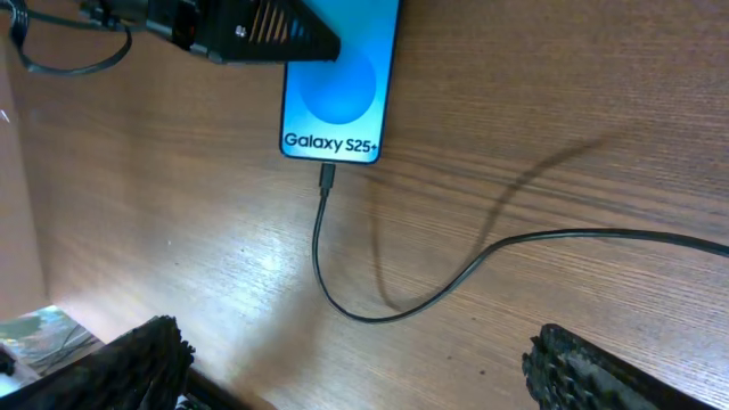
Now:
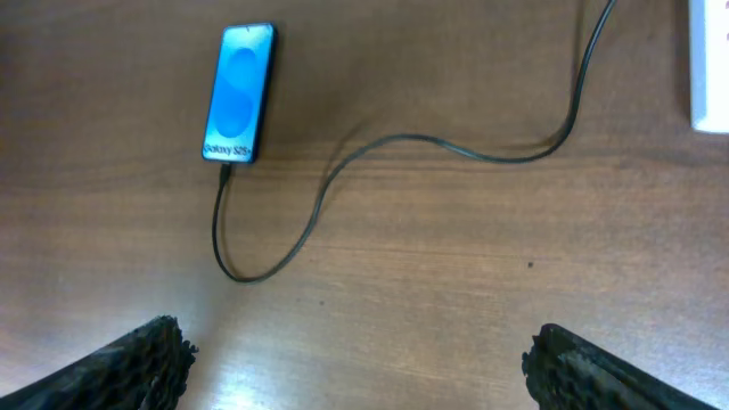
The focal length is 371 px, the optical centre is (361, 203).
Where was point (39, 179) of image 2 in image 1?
[129, 124]
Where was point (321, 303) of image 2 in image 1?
[482, 372]
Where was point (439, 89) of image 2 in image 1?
out of view
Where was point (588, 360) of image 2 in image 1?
on the gripper
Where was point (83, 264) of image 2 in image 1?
[189, 234]
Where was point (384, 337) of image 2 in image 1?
out of view
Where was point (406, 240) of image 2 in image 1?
[638, 342]
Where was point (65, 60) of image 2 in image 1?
out of view
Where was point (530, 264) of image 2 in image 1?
out of view
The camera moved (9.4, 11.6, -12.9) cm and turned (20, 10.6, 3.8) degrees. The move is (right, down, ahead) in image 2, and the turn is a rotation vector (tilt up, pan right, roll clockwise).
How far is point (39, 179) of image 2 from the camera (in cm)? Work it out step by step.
In image 1: (129, 124)
Lens distortion: small
With the camera's turn undone = (129, 124) rotated by (-20, -10.6, -3.8) degrees = (20, 274)
Disparity in y = 274 - 179 = 95 px
Pixels from centre = 274 - 203 = 71 px
Depth = (focal length * move down - pixels from centre * move ahead) / disparity = (371 * 11.6 - 71 * (-12.9)) / 95 = (4303.6 - (-915.9)) / 95 = 5219.5 / 95 = 54.9 cm
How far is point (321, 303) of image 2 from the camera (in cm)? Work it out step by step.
In image 1: (482, 372)
Lens distortion: small
With the camera's turn undone = (482, 372) rotated by (-20, -10.6, -3.8) degrees = (448, 542)
Disparity in y = 542 - 303 = 239 px
Pixels from centre = 542 - 203 = 339 px
Depth = (focal length * move down - pixels from centre * move ahead) / disparity = (371 * 11.6 - 339 * (-12.9)) / 239 = (4303.6 - (-4373.1)) / 239 = 8676.7 / 239 = 36.3 cm
